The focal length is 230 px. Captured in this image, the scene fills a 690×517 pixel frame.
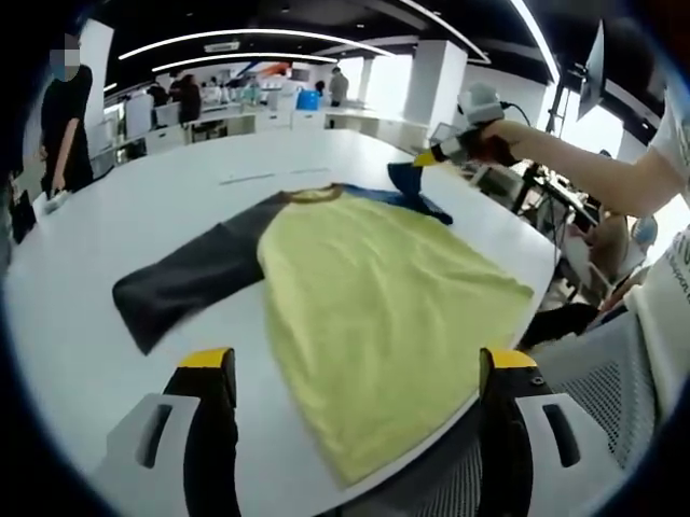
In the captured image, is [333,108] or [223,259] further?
[333,108]

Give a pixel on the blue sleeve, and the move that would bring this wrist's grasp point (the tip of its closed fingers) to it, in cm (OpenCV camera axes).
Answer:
(415,194), offset (12.2, -17.2, 30.8)

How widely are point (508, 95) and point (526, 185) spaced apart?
4.101 meters

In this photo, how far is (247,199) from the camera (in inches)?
15.66

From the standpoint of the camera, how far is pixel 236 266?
257 mm

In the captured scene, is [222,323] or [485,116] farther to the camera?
[485,116]

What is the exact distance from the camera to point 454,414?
0.159 meters

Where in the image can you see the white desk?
[98, 345]

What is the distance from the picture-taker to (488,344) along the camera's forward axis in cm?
22.4

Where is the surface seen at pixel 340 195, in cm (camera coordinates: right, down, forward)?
(-2.9, -11.7, 43.5)

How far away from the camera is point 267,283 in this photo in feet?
0.819

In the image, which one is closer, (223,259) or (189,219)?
(223,259)

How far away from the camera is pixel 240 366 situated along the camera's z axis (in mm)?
172

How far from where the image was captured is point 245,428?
0.129 m

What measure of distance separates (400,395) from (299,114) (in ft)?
8.405

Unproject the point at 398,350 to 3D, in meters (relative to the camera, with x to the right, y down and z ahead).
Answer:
(0.043, 0.095, 0.212)

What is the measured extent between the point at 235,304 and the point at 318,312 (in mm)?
93

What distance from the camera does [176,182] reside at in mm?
438

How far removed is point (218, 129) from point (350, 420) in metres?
5.047
